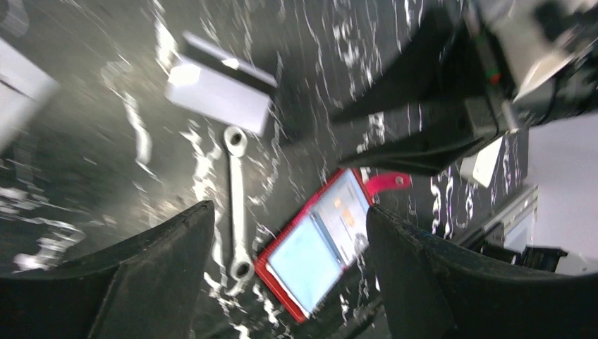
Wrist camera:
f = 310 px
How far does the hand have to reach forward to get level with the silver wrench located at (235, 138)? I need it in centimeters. 11.0
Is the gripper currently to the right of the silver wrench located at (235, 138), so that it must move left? Yes.
